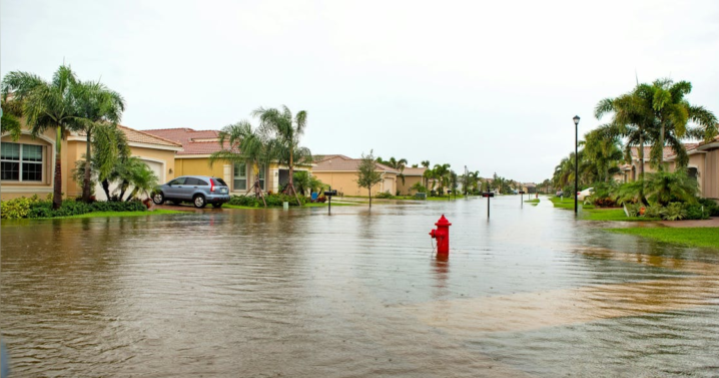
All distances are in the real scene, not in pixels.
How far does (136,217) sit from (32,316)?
58.5 ft

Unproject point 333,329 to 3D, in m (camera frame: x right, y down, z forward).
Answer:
(-0.27, 1.49, 5.56)

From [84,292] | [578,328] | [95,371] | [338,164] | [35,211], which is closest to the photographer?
[95,371]

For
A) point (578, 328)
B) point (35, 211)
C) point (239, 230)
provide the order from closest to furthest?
1. point (578, 328)
2. point (239, 230)
3. point (35, 211)

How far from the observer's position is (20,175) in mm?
24204

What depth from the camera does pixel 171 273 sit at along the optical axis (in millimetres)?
8843

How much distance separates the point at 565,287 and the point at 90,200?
76.0 ft

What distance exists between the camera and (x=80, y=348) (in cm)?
485

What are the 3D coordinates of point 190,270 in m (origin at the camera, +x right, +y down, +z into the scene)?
(-2.95, 1.42, 9.15)

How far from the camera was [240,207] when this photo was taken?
32259 millimetres

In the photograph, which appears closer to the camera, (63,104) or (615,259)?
(615,259)

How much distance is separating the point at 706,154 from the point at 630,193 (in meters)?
8.73

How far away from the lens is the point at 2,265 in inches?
370

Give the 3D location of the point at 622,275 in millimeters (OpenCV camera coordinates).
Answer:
(4537, 1487, 9031)

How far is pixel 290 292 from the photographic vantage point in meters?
7.41

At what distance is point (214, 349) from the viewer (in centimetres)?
487

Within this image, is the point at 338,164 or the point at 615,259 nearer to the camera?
the point at 615,259

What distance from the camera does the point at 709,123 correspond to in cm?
2583

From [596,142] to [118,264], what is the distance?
30.9 metres

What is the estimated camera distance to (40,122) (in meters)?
22.3

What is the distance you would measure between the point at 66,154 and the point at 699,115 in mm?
32138

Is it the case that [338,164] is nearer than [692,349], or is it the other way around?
[692,349]

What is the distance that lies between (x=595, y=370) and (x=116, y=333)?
457cm
